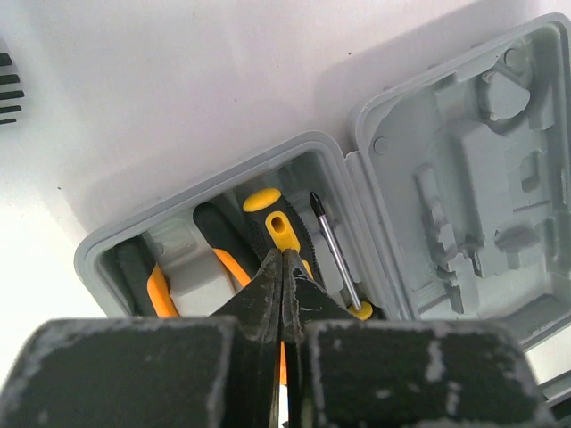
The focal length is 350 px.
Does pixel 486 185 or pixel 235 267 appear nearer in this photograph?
pixel 235 267

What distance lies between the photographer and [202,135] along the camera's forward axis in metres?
0.155

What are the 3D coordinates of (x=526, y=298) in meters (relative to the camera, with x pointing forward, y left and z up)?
(0.244, -0.169, -0.059)

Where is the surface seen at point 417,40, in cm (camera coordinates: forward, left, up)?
(16.8, -6.3, 8.5)

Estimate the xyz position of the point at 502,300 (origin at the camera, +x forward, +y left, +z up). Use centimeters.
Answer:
(23.7, -14.8, -6.0)

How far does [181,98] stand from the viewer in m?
0.148

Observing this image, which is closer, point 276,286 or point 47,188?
point 276,286

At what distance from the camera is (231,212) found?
0.533 ft

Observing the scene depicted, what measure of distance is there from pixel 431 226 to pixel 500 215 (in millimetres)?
41

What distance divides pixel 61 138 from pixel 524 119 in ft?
0.751

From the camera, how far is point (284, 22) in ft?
0.491

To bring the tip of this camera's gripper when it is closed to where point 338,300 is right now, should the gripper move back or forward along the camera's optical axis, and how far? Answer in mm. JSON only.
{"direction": "forward", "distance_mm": 34}

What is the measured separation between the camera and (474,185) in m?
0.185

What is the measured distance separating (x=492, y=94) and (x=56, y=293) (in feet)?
0.772

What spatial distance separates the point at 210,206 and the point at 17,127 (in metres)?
0.081

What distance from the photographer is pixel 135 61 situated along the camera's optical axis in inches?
5.49

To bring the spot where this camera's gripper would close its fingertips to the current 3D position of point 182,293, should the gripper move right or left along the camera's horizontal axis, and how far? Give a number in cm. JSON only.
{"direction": "left", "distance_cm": 4.4}

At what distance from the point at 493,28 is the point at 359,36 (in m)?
0.076

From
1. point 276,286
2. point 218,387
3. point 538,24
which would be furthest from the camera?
point 538,24

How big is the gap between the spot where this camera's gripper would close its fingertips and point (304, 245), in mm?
11

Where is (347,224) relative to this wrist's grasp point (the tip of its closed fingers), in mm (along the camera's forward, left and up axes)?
(18, -31, 14)

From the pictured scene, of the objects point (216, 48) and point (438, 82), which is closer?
point (216, 48)

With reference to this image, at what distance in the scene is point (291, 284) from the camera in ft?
0.336

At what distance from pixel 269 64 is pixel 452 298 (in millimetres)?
171

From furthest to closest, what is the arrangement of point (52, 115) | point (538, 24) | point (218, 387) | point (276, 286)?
point (538, 24), point (52, 115), point (276, 286), point (218, 387)

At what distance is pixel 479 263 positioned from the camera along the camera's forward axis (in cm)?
20.0

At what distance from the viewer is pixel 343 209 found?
0.165 metres
